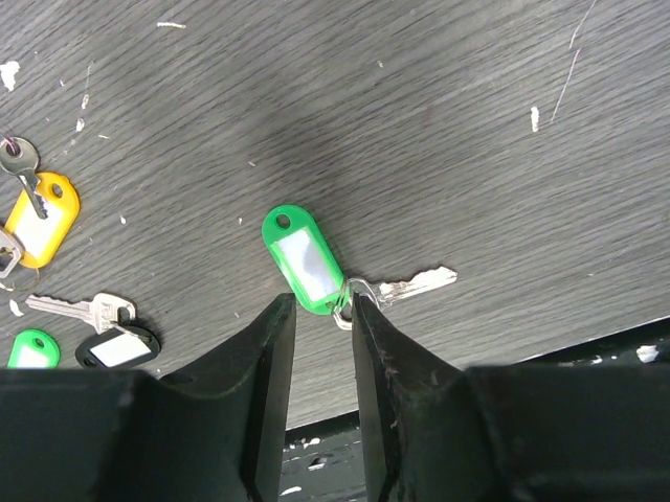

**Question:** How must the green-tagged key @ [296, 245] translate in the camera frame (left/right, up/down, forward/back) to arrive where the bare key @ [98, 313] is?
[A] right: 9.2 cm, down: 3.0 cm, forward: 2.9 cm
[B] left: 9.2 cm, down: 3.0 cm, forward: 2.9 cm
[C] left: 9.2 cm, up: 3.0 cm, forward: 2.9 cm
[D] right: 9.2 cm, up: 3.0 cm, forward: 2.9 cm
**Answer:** B

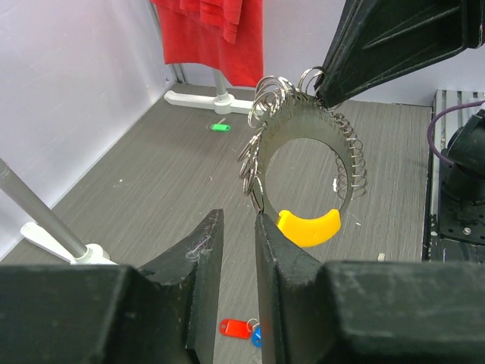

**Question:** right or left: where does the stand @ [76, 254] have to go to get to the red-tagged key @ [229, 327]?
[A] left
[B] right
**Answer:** B

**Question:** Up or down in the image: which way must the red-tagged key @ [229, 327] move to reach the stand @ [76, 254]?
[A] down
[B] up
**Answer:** B

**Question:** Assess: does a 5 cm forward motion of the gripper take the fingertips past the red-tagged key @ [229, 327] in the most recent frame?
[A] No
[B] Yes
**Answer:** B

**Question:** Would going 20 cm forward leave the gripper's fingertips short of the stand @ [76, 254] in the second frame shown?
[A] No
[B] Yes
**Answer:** A

